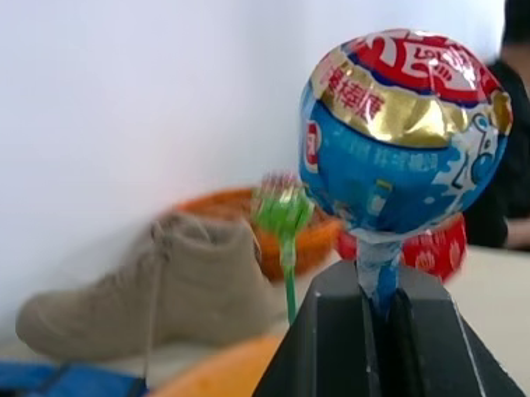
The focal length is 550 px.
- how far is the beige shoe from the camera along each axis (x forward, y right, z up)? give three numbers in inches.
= (22.1, -5.3, -1.6)
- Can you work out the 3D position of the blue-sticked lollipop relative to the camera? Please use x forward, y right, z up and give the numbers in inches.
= (2.9, 0.4, 0.7)
